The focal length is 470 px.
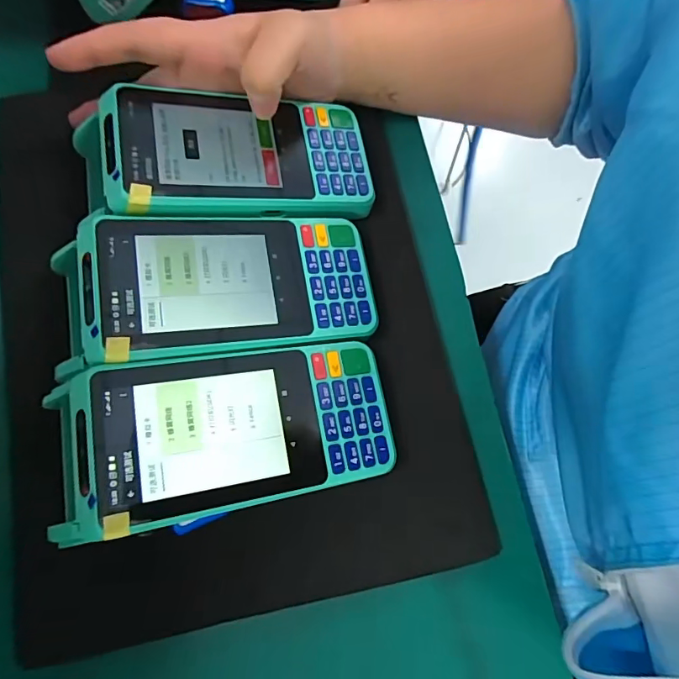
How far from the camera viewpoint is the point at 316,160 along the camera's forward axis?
278 millimetres

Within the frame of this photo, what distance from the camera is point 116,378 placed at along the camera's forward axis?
0.697 feet

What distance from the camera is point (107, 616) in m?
0.234

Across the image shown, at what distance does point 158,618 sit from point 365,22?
1.115 ft

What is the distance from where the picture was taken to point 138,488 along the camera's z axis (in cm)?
20.3

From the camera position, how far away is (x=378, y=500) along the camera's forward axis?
253 millimetres

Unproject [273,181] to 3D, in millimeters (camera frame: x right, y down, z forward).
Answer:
(-37, -89, 266)

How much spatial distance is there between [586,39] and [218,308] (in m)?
0.265

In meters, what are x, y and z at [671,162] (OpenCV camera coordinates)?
(0.111, -0.059, 0.158)

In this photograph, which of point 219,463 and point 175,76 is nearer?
point 219,463

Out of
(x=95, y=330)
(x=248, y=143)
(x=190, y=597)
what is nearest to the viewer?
(x=95, y=330)

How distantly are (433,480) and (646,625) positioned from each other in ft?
0.357

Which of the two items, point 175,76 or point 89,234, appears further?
point 175,76

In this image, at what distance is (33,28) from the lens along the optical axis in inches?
13.02

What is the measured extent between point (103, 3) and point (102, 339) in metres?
0.250

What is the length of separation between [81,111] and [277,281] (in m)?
0.160

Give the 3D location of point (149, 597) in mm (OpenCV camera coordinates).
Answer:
(-95, 129, 236)

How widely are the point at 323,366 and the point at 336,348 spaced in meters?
0.013

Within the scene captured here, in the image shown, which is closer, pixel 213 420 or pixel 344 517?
pixel 213 420

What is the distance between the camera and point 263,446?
22.5cm

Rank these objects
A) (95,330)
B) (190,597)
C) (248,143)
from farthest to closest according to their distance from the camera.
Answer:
(248,143) > (190,597) > (95,330)

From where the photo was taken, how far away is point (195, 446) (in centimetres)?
21.5

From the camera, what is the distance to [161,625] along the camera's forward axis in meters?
0.236
